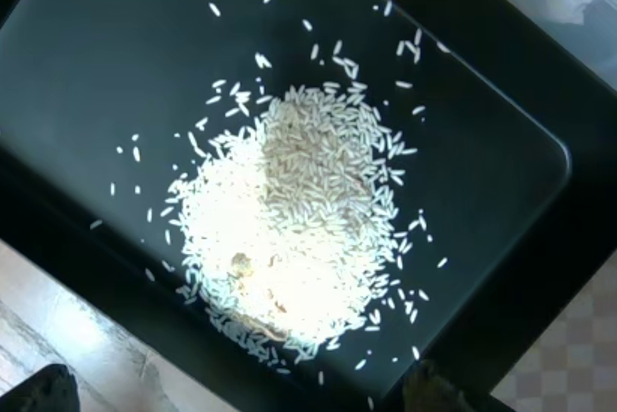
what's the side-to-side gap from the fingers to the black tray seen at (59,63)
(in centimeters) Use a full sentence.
In the left-right direction, the black tray seen at (59,63) is displaced from the claw by 8.0 cm left.
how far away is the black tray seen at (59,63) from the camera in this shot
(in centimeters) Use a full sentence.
The z-distance from the camera to the black tray seen at (59,63) is 21.9 cm.
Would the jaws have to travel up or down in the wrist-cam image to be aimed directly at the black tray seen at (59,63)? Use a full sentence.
As shown by the wrist cam, the gripper reaches the black tray seen at (59,63) in aim by moving up.
